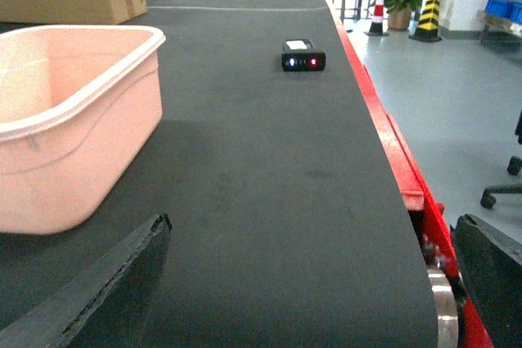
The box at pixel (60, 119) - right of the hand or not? nope
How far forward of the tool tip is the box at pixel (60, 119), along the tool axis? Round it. 18 cm
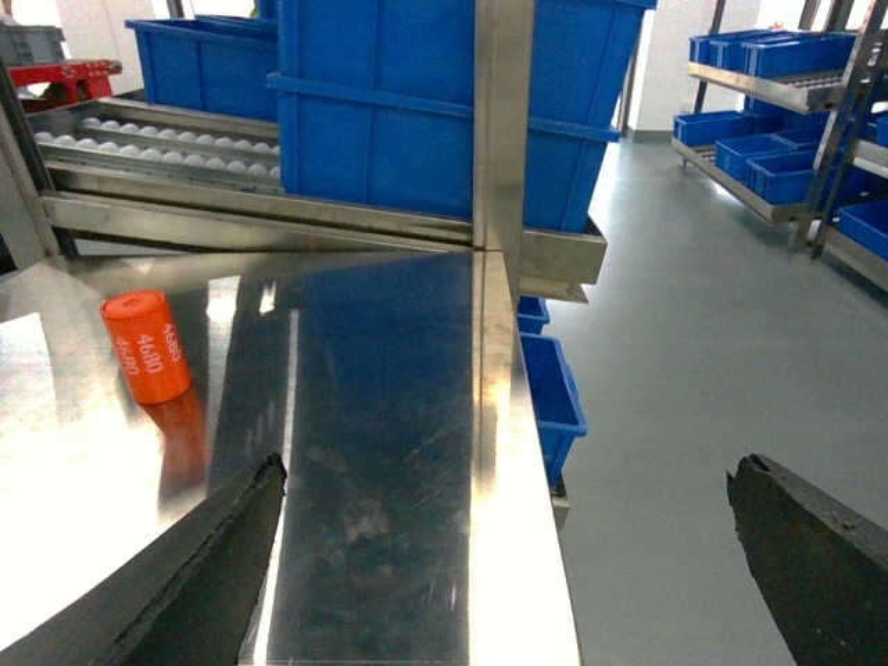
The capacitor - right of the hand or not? nope
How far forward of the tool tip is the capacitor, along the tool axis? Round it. 29 cm
